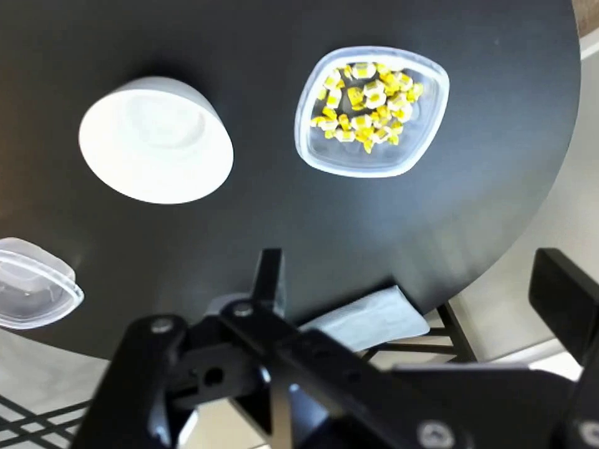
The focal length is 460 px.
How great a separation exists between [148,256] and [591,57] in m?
1.492

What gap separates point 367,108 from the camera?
590mm

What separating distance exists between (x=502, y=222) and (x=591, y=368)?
0.767 m

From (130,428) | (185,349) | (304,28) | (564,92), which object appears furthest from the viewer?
(564,92)

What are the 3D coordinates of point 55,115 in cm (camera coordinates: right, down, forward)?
(-29.4, -13.3, 57.3)

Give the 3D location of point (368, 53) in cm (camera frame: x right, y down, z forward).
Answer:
(7.5, -18.6, 49.6)

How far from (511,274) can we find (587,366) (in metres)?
1.346

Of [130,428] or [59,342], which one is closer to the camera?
[130,428]

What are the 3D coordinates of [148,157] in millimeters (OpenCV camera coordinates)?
(-193, -86, 600)

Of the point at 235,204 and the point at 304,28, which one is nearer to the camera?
the point at 304,28

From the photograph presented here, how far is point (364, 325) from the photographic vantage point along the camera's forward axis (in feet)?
3.111

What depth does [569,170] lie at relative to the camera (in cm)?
132.2

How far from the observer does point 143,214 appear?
0.705 metres

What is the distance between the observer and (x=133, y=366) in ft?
0.317

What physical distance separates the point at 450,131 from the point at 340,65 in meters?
0.223

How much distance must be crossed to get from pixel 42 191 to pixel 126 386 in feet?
2.163

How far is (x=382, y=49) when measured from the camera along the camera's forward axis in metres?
0.500

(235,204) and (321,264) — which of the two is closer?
(235,204)

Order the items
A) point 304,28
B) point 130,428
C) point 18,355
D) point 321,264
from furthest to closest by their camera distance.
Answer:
point 18,355 → point 321,264 → point 304,28 → point 130,428

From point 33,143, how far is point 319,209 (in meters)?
0.399

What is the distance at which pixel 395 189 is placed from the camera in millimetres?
709

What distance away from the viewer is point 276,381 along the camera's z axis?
0.310 feet

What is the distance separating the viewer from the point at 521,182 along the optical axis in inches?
28.28
